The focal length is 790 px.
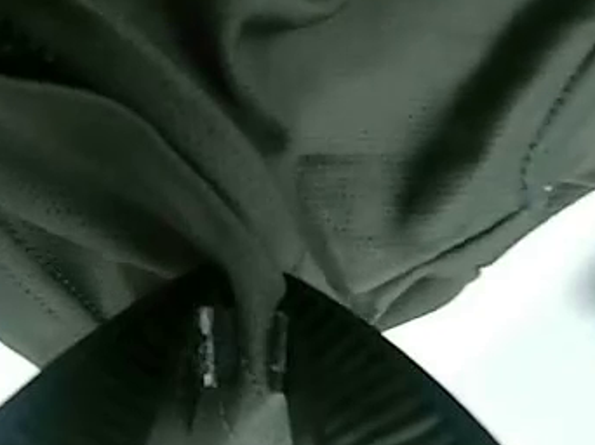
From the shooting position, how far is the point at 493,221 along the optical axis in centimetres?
15.7

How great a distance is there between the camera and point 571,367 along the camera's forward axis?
0.627 feet

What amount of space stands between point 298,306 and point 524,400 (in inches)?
3.59

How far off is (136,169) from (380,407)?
6.2 cm

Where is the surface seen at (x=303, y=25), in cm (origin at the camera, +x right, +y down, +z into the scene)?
(0.1, -3.5, 13.8)

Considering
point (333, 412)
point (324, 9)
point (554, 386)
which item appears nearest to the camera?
point (333, 412)

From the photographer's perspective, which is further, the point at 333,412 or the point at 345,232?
the point at 345,232

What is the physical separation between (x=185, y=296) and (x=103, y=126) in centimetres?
3.4

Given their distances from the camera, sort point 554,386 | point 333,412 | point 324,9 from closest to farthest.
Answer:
point 333,412 → point 324,9 → point 554,386

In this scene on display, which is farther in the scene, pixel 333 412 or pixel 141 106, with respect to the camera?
pixel 141 106

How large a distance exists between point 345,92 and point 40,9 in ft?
0.182

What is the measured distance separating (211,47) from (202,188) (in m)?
0.025

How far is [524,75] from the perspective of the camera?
0.465 ft

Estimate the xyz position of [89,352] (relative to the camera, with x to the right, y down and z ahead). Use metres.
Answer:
(-0.029, 0.018, 0.109)

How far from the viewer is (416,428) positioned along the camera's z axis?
9.7 centimetres

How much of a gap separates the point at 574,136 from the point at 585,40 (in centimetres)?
1.8

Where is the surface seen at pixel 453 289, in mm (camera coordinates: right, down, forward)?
(33, 14, 169)

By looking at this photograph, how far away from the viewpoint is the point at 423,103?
147 millimetres

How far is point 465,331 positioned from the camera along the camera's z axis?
0.186 meters

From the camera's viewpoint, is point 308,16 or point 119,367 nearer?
point 119,367

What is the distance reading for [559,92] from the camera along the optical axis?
14.4 centimetres

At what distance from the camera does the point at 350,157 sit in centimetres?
14.9

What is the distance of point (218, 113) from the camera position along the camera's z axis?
5.44 inches
